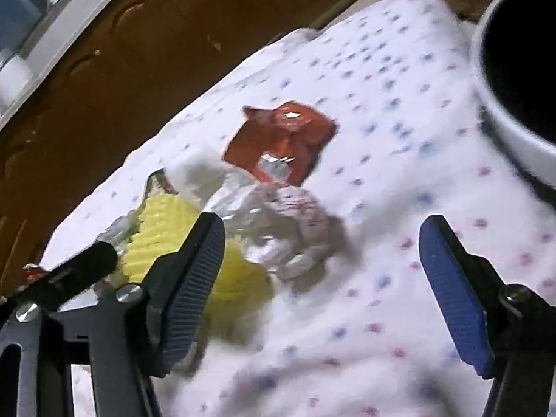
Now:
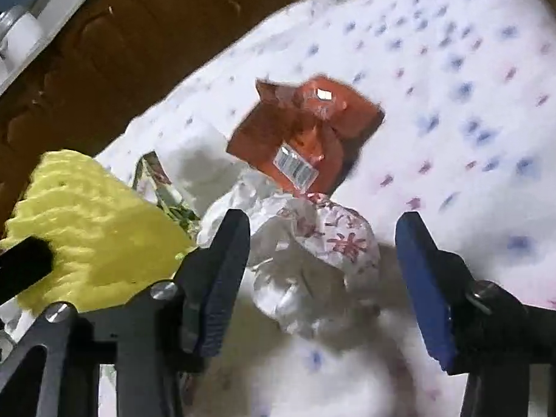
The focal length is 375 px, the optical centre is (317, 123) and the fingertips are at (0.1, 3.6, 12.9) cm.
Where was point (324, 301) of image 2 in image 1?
[291, 248]
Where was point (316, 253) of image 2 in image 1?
[279, 210]
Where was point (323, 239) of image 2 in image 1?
[283, 203]
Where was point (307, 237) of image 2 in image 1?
[272, 202]
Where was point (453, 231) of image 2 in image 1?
[378, 195]
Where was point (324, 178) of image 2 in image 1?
[295, 174]
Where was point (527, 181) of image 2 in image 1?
[429, 156]
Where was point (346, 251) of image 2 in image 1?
[298, 208]
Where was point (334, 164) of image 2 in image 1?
[302, 163]
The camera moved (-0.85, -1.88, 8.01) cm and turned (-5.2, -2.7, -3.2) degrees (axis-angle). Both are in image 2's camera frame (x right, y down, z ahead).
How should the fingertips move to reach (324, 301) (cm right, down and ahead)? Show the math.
Same point in image 1: (291, 248)
Lens distortion: too large to triangulate
Depth by eye ~ 13.0 cm
Right of the camera ~ 0.3 cm
Down from the camera ~ 6.7 cm
From the fingertips = (right, down, depth) - fingertips = (0.3, 6.7, 13.0) - (0.1, 3.6, 12.9) = (0.2, 3.1, 0.1) cm
Between the fingers? no
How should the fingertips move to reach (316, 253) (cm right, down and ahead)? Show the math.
Same point in image 1: (279, 210)
Lens distortion: small
Without the rotation = (279, 210) rotated by (5.2, 2.7, 3.2) degrees = (294, 173)
Shift in y = 173 - 253 = -80 px
Pixels from centre = 173 - 123 = 50 px
Depth = (focal length * move down - pixels from centre * move ahead) / shift = (375 * (-1.88) - 50 * 8.01) / (-80) = (-705 - 400.5) / (-80) = -1105.5 / (-80) = 13.8 cm
Right of the camera ~ 0.0 cm
Down from the camera ~ 5.0 cm
From the fingertips = (right, down, depth) - fingertips = (0.0, 5.0, 13.8) - (0.1, 3.6, 12.9) = (-0.1, 1.4, 0.9) cm
Between the fingers? maybe
